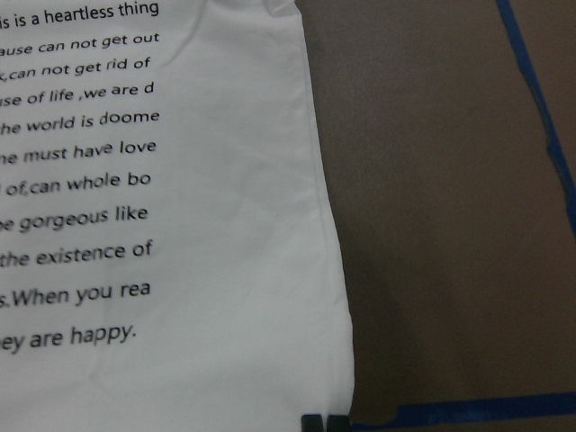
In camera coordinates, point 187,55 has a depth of 269 mm.
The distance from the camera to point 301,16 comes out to 281 mm.
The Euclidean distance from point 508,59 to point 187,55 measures 214 mm.
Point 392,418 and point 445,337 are 48 mm apart.
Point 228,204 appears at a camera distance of 234 mm.
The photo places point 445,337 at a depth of 215 mm.
